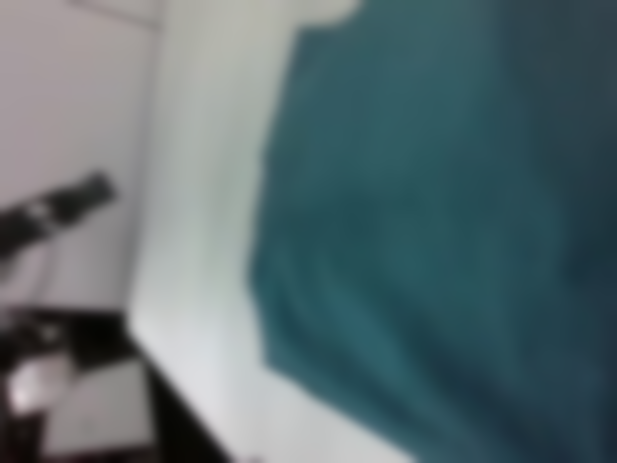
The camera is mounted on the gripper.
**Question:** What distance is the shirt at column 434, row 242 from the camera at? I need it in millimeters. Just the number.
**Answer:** 293

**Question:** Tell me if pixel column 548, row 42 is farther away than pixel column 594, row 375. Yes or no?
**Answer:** Yes.

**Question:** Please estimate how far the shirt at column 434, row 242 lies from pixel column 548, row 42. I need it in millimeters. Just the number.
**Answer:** 103

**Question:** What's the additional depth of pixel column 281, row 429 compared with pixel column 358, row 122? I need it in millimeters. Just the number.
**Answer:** 66

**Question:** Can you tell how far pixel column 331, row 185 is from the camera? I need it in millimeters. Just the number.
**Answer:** 376

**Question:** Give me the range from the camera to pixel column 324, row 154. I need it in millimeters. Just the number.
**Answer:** 386

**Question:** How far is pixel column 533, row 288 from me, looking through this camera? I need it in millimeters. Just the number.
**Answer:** 238

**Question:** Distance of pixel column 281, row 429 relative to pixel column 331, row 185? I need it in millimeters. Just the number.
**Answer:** 182

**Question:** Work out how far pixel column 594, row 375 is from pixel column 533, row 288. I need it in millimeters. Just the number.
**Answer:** 41

